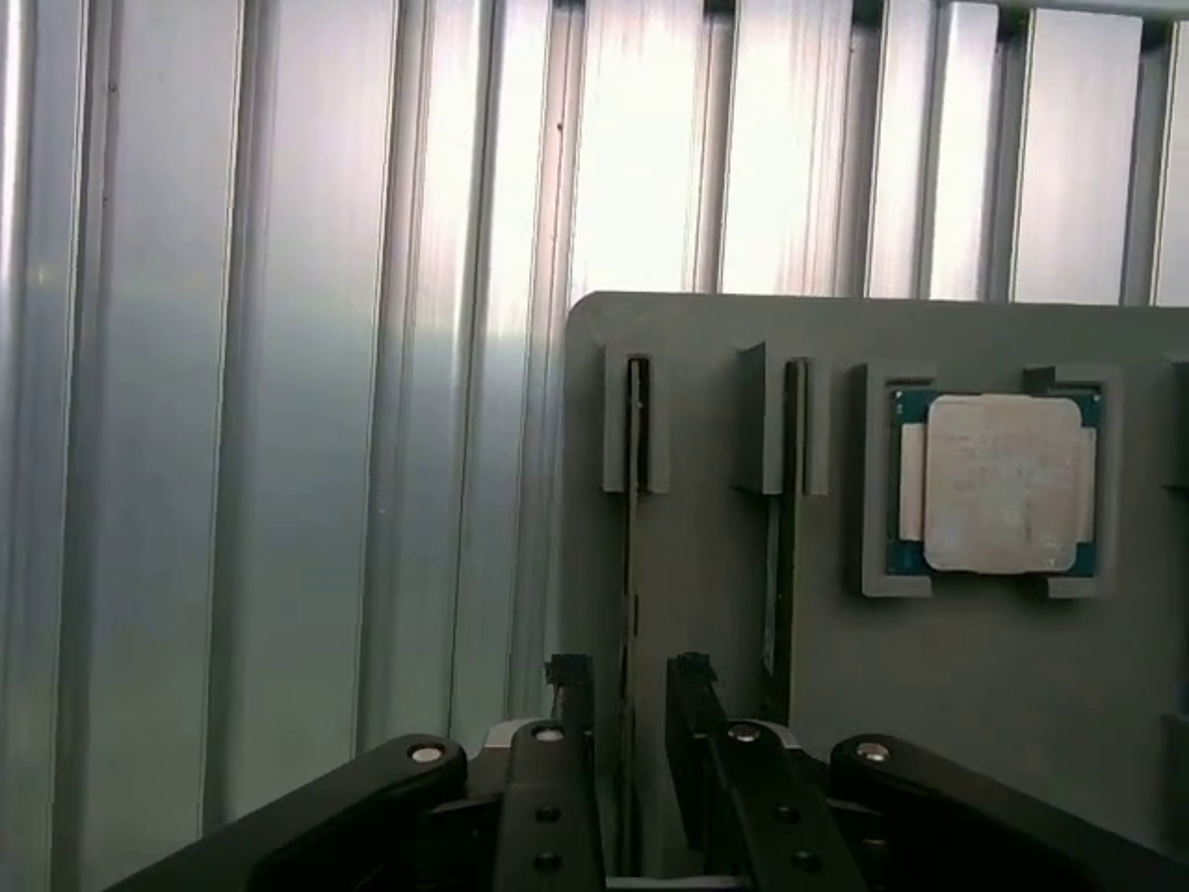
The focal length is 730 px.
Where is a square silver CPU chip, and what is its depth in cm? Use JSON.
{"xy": [1009, 459], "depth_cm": 17.7}
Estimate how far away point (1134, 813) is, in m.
0.192
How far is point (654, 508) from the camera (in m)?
0.187
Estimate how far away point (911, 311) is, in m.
0.189
